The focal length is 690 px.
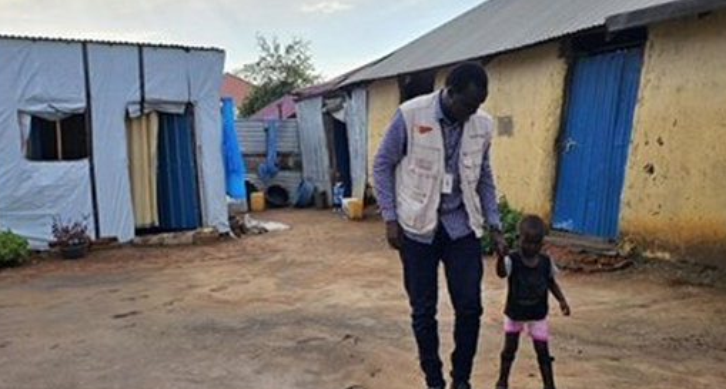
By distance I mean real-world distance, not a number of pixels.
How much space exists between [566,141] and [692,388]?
551 centimetres

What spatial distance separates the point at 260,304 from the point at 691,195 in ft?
14.2

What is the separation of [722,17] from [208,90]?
23.5 ft

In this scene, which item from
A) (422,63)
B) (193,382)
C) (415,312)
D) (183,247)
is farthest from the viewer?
(422,63)

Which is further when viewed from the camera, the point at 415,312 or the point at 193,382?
the point at 193,382

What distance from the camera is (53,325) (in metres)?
5.52

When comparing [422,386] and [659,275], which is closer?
[422,386]

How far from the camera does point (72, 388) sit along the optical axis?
3.86 m

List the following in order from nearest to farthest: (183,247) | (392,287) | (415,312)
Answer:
(415,312) → (392,287) → (183,247)

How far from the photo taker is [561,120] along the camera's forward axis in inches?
349

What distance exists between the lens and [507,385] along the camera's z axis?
351 centimetres

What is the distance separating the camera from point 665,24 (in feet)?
23.7

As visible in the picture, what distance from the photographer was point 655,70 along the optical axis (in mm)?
7365

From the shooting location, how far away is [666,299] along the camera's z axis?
19.3 ft

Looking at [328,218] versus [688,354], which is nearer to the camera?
[688,354]

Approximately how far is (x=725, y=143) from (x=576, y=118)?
7.55 ft

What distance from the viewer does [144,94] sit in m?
10.2

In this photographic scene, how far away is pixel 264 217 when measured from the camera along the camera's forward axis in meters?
14.3

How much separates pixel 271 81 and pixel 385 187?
2506 centimetres

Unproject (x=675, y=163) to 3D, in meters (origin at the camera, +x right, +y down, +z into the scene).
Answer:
(3.17, -0.32, 7.07)

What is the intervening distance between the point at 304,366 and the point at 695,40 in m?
5.20

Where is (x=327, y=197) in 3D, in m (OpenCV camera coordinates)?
(-0.80, 0.06, 15.60)

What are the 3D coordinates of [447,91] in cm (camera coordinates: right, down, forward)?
(38, -47, 317)
